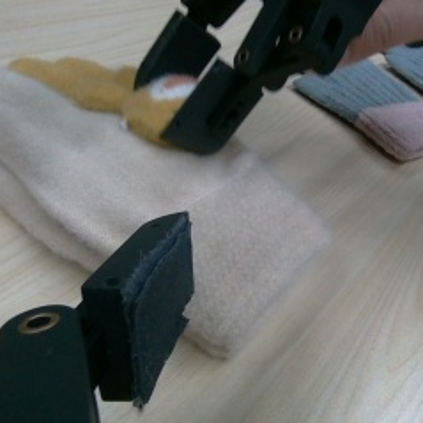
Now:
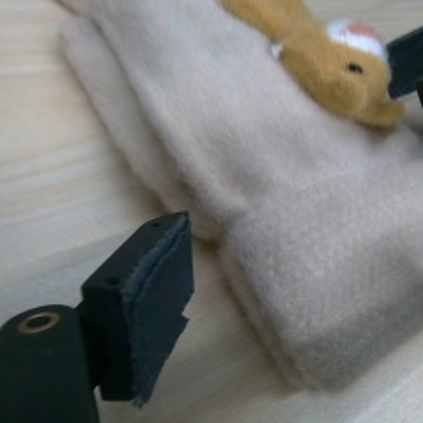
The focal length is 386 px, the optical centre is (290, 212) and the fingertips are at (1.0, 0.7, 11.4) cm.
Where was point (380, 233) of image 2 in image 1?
[234, 230]
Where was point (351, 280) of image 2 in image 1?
[220, 267]
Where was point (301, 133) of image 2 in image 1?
[158, 182]
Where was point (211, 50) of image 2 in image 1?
[77, 147]
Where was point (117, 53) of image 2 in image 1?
[14, 173]
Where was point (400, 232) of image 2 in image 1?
[250, 224]
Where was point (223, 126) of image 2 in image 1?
[101, 199]
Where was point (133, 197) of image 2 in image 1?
[61, 269]
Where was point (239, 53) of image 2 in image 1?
[98, 140]
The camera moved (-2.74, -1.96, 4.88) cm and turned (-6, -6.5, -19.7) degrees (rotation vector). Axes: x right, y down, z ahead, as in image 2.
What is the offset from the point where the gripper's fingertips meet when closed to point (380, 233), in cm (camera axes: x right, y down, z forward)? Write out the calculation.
In image 1: (234, 230)
Lens distortion: small
With the camera's turn undone = (234, 230) rotated by (6, 6.5, 19.7) degrees = (281, 178)
Parallax in x = 281 - 380 = -99 px
Pixels from centre = 281 - 290 = -9 px
Depth = (focal length × move right - pixels from centre × move ahead) / parallax = (386 × (-2.74) - (-9) × 4.88) / (-99) = (-1057.64 - (-43.92)) / (-99) = -1013.72 / (-99) = 10.2 cm
Right of the camera = (x - centre x) × depth / focal length = (380 - 290) × 10.2 / 386 = 2.4 cm
Down from the camera = (y - centre y) × depth / focal length = (233 - 212) × 10.2 / 386 = 0.6 cm
From the fingertips = (right, down, depth) - fingertips = (2.4, 0.6, 10.2) - (1.0, 0.7, 11.4) = (1.4, -0.1, -1.2) cm
Would the fingertips close on that exact spot? yes
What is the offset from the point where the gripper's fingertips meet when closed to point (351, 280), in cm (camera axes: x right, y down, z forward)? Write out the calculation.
In image 1: (220, 267)
Lens distortion: small
With the camera's turn undone = (220, 267) rotated by (6, 6.5, 19.7) degrees = (257, 208)
Parallax in x = 257 - 351 = -94 px
Pixels from centre = 257 - 290 = -33 px
Depth = (focal length × move right - pixels from centre × move ahead) / parallax = (386 × (-2.74) - (-33) × 4.88) / (-94) = (-1057.64 - (-161.04)) / (-94) = -896.6 / (-94) = 9.5 cm
Right of the camera = (x - centre x) × depth / focal length = (351 - 290) × 9.5 / 386 = 1.5 cm
Down from the camera = (y - centre y) × depth / focal length = (280 - 212) × 9.5 / 386 = 1.7 cm
From the fingertips = (right, down, depth) - fingertips = (1.5, 1.7, 9.5) - (1.0, 0.7, 11.4) = (0.5, 1.0, -1.9) cm
Would the fingertips close on that exact spot? yes
